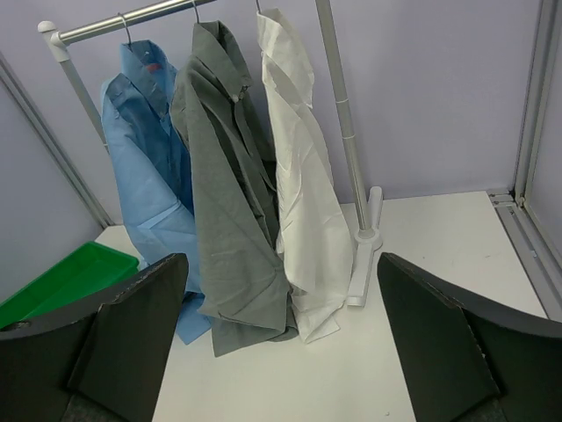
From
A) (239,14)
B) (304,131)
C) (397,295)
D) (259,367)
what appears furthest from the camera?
(239,14)

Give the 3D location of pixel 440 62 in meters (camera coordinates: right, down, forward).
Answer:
(0.308, -0.300, 0.674)

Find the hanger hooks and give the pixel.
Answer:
(126, 29)

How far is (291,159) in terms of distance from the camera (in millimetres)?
442

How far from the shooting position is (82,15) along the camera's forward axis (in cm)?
74.5

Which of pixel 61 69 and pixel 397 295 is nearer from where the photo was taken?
pixel 397 295

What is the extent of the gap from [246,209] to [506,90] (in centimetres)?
59.0

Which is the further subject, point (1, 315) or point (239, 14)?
point (1, 315)

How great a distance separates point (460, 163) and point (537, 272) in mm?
298

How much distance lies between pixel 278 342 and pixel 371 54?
0.583 metres

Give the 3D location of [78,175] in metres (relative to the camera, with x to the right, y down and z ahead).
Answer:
(-0.629, -0.120, 1.041)

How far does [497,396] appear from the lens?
6.8 cm

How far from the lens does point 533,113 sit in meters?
0.677

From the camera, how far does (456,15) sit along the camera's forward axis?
0.622 meters

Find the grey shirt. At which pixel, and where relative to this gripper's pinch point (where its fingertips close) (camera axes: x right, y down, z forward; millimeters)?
(233, 202), offset (-68, -36, 322)

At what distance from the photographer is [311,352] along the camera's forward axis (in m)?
0.568

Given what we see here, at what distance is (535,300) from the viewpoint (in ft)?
1.787

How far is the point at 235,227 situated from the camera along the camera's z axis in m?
0.481

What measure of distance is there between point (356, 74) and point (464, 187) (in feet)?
1.254
